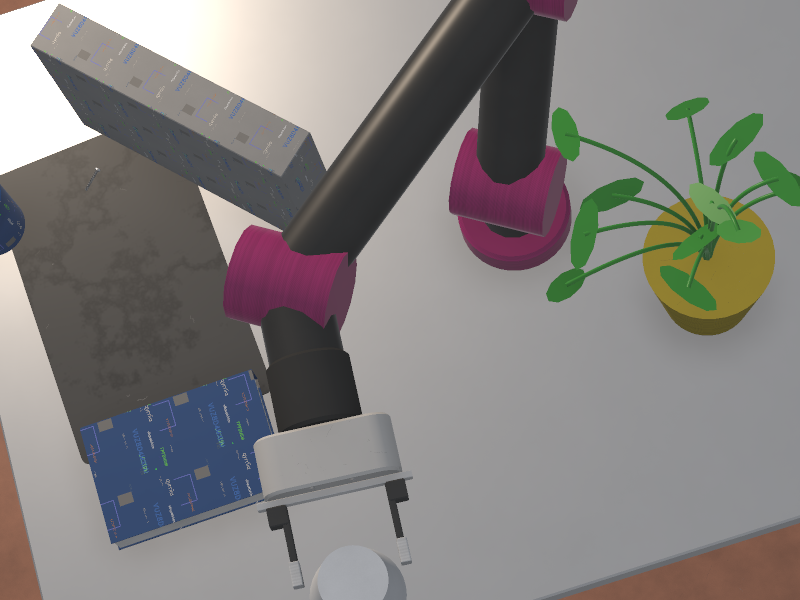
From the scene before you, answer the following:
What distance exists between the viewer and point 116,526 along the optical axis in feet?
6.519

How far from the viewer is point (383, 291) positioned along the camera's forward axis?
6.764 ft

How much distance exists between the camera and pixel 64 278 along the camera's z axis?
6.913 ft

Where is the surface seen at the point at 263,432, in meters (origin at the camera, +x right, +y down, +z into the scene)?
(-0.131, 0.127, 1.998)

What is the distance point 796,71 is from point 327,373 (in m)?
0.636

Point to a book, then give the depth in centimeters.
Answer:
(178,459), 200.0 centimeters

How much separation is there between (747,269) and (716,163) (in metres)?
0.200

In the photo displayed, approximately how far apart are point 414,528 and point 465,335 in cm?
19.7

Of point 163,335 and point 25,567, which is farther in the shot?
point 25,567

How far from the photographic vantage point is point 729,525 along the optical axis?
1946 mm

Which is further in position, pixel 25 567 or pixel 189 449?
pixel 25 567

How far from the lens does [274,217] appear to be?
81.21 inches

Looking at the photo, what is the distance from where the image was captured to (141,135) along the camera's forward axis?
206.0 cm

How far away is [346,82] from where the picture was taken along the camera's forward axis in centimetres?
213.8

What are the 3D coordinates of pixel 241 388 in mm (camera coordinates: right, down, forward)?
(-153, 85, 2015)

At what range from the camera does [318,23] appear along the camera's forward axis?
2163 mm

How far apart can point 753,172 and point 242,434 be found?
0.562 m

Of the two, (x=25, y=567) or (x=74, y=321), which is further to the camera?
(x=25, y=567)
